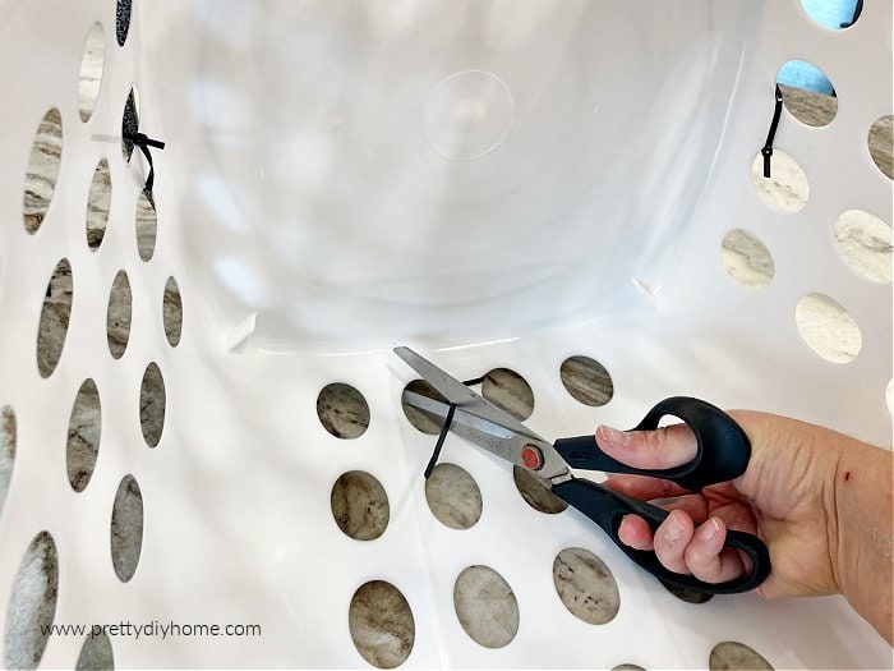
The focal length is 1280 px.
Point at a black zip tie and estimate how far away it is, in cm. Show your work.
Location: (447, 428)
Endpoints: (424, 476), (474, 377)
Apparent size = √((474 - 424)² + (476 - 377)²) = 111 px
Real size ≈ 6.0 cm
Distance from the camera = focal length · real size / apparent size = 1280 · 6.0 / 111 = 69.2 cm
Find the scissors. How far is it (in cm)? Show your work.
Location: (586, 455)
Endpoints: (405, 391), (768, 552)
Apparent size = √((768 - 405)² + (552 - 391)²) = 397 px
Real size ≈ 20.0 cm
Distance from the camera = focal length · real size / apparent size = 1280 · 20.0 / 397 = 64.5 cm
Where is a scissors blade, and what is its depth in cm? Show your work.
Location: (494, 437)
Endpoints: (404, 394), (568, 473)
Apparent size = √((568 - 404)² + (473 - 394)²) = 182 px
Real size ≈ 9.7 cm
Distance from the camera = focal length · real size / apparent size = 1280 · 9.7 / 182 = 68.2 cm
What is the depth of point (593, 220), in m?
0.76
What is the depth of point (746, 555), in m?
0.61
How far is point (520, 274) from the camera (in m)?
0.76
